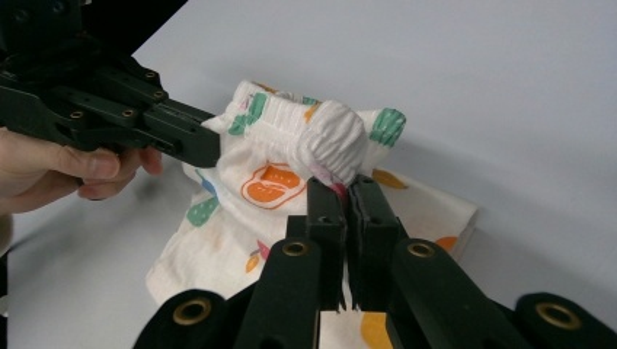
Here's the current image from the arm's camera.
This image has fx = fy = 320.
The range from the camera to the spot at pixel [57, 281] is 273 millimeters.
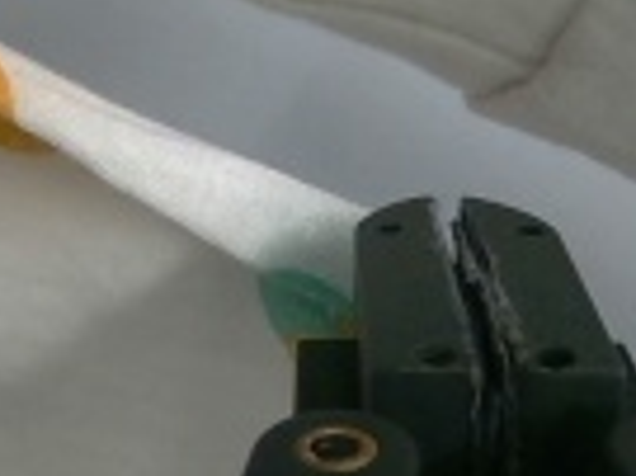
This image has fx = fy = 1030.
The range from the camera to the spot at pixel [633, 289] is 250 millimeters.
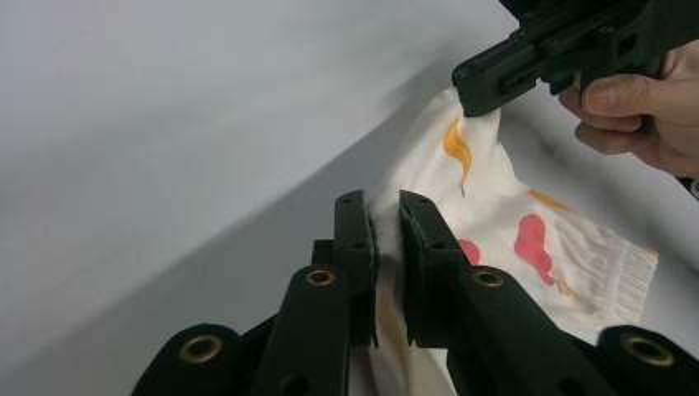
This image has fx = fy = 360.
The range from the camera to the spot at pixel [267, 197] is 139 millimeters.
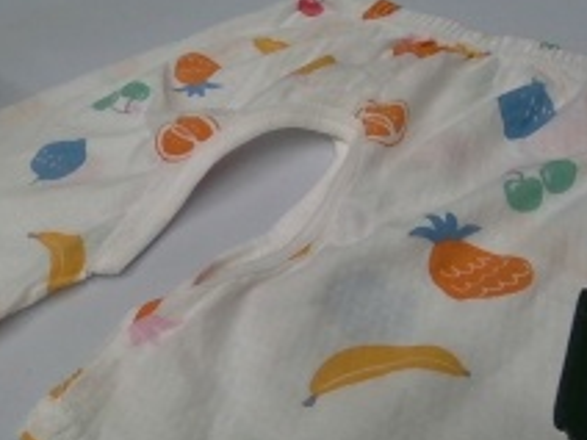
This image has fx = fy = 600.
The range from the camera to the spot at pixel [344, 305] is 196 millimeters.
